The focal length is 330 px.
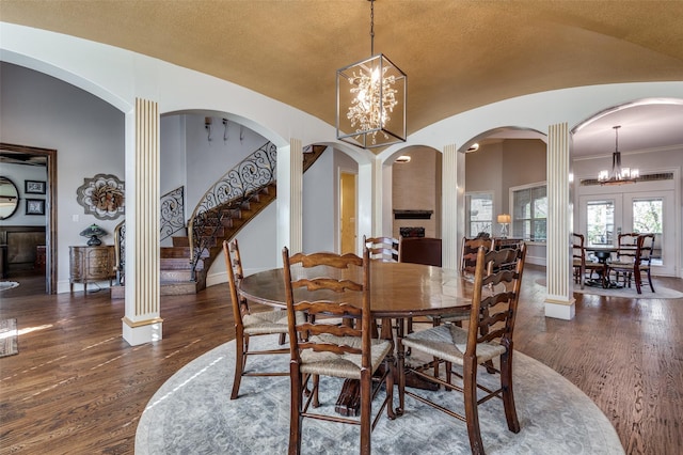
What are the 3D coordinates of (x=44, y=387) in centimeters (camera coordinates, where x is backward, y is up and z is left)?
(-224, -108, 202)

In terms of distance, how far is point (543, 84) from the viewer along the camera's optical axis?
3.81 m

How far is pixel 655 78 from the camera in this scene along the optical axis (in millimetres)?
3359

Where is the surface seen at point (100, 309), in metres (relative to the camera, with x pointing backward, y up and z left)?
(-4.28, -1.06, 3.12)

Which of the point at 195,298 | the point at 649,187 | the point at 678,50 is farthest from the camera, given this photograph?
the point at 649,187

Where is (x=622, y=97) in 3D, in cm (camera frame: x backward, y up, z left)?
(-358, 141, -306)

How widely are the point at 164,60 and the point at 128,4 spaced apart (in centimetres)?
82

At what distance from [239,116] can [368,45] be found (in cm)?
172

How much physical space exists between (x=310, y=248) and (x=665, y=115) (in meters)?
6.40

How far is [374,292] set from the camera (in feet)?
6.02

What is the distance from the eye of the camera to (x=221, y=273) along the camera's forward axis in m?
6.12

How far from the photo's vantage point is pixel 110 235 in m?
5.82

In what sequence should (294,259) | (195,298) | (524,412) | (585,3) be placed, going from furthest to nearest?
(195,298) → (585,3) → (524,412) → (294,259)

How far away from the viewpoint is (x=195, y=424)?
5.96 ft

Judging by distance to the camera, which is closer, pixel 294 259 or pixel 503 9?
pixel 294 259

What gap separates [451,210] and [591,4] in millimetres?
2833

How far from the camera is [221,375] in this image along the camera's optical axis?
241 cm

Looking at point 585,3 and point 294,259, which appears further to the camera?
point 585,3

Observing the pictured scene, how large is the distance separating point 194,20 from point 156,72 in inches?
33.7

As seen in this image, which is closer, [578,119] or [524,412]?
[524,412]

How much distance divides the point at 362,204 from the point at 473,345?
14.2ft

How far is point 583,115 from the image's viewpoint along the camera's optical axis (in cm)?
381

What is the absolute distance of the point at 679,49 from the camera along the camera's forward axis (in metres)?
2.75
